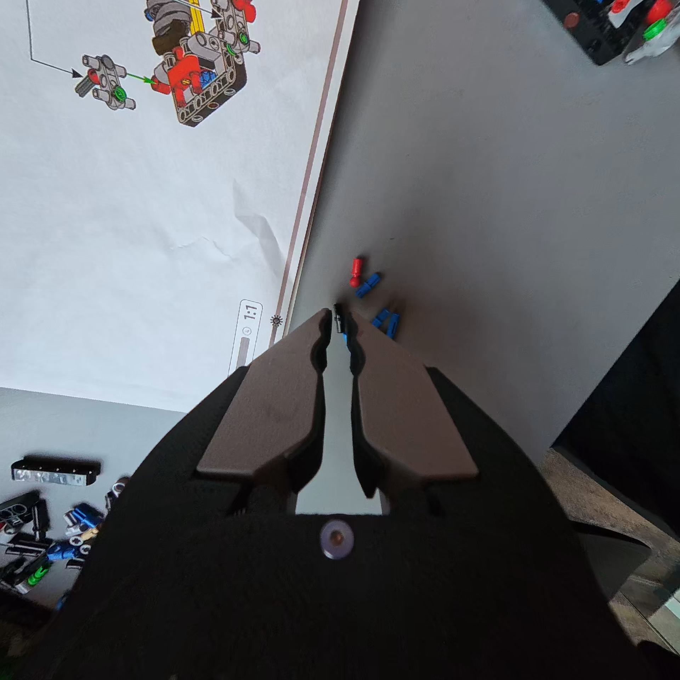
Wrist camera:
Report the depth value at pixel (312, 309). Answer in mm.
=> 159
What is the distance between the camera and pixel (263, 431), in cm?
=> 7.3
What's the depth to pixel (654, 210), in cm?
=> 16.8
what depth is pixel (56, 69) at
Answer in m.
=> 0.110
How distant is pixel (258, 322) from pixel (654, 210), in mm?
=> 239
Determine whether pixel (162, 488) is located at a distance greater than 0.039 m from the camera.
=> Yes.
